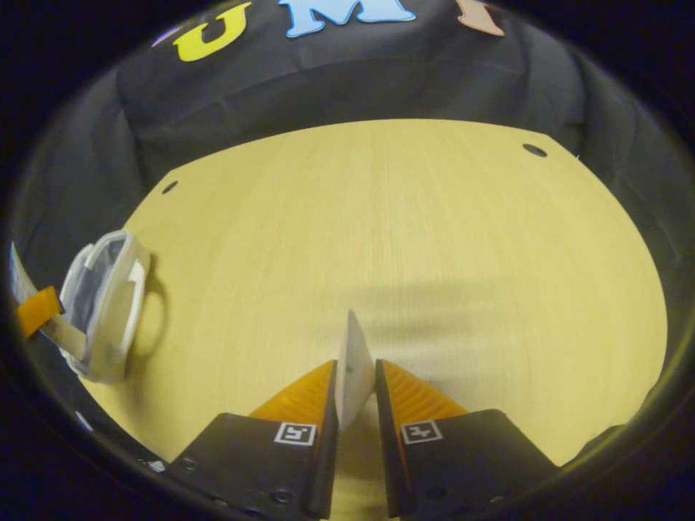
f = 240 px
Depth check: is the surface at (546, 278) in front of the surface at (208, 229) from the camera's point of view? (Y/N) Y.
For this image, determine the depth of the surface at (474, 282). 6.4 inches.
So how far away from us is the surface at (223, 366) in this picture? 6.1 inches.
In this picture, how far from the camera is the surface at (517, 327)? 5.3 inches.
